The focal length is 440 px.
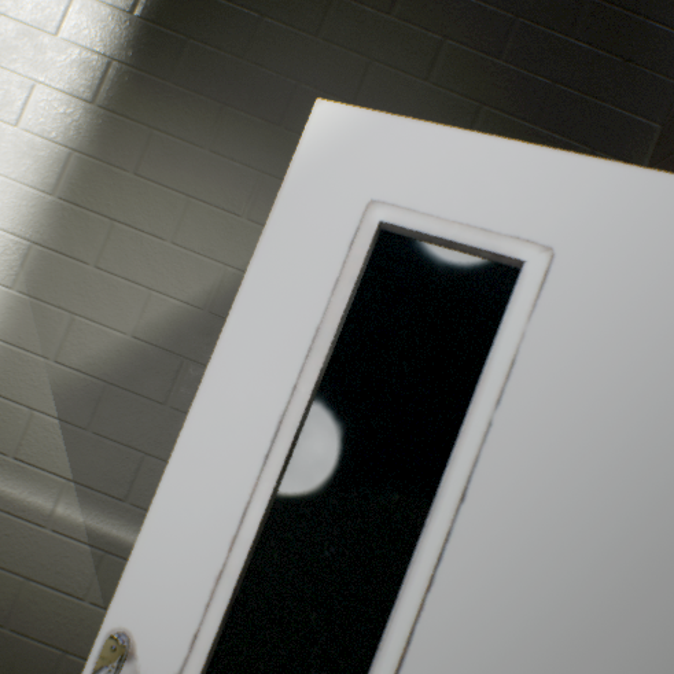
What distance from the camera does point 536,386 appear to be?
702 mm

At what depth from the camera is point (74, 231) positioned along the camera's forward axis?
1.43 meters

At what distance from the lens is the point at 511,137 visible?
5.18 feet

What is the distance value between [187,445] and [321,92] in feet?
4.24

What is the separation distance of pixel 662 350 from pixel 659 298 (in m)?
0.08

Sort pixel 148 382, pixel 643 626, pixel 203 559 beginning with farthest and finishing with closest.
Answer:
pixel 148 382, pixel 203 559, pixel 643 626

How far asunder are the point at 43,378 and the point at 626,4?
2.34m

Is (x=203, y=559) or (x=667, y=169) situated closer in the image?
(x=203, y=559)

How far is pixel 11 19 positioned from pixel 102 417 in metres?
1.36

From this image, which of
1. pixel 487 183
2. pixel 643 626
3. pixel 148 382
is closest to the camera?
pixel 643 626

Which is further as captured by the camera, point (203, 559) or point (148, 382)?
point (148, 382)

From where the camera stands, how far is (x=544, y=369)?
706mm

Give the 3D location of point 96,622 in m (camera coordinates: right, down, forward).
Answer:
(-0.76, 0.91, 1.29)

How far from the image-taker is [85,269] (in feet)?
4.66

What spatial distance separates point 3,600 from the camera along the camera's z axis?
1.28 metres

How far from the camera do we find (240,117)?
4.98 ft

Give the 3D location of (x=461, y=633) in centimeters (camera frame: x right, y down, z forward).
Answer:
(19, 45, 64)

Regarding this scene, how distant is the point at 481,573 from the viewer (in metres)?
0.66

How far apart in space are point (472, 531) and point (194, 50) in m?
1.68

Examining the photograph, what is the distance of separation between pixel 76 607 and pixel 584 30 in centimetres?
256

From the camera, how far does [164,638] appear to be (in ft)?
2.34

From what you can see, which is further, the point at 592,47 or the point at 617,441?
the point at 592,47

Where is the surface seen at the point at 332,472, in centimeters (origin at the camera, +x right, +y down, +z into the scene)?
(-1, 24, 75)
